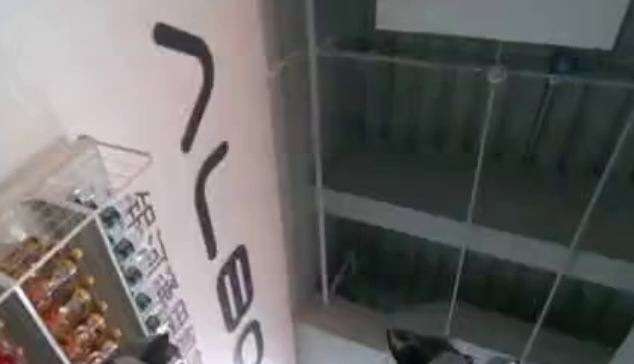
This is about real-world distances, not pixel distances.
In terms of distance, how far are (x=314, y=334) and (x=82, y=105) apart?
2.290 metres

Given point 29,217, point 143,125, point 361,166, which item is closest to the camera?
point 29,217

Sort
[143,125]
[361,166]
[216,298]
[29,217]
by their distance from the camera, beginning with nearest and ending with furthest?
[29,217]
[143,125]
[216,298]
[361,166]

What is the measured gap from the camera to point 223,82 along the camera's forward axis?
1764 millimetres

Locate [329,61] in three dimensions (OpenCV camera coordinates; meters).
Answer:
(0.054, -0.577, 2.502)

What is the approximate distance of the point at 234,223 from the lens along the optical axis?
2039 millimetres

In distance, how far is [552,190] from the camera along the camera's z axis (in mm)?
2538

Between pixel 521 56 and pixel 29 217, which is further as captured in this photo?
pixel 521 56

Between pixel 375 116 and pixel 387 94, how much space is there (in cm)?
16.1

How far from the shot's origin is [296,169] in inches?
103.10

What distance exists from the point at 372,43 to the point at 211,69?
1.159m

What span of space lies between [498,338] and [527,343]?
14.5cm

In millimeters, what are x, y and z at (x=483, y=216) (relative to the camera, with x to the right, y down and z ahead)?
(776, 165, 2467)

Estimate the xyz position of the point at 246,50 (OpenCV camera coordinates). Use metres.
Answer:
(-0.263, -0.479, 1.871)

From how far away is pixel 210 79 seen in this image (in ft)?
5.484

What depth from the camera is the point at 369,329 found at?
3.002 m

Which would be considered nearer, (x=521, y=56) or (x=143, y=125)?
(x=143, y=125)

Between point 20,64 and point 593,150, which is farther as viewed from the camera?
point 593,150

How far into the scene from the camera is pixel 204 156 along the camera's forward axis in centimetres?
171.6

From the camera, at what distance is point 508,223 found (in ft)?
7.913

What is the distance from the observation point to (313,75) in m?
2.220

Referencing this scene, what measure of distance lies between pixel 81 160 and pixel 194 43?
59.2 centimetres

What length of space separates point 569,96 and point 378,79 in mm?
904
